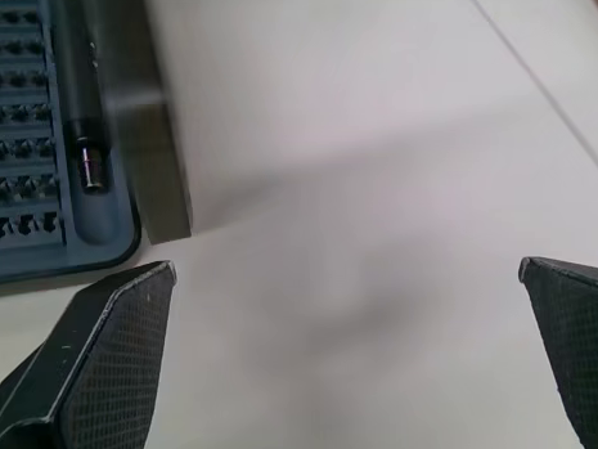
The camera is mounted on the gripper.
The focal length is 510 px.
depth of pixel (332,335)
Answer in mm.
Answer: 185 millimetres.
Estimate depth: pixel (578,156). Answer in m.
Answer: 0.30 metres.
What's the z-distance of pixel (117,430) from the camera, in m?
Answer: 0.07 metres.
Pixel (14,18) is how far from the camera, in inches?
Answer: 8 inches.
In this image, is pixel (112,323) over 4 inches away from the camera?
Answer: Nope.
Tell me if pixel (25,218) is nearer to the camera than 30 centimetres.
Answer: Yep.
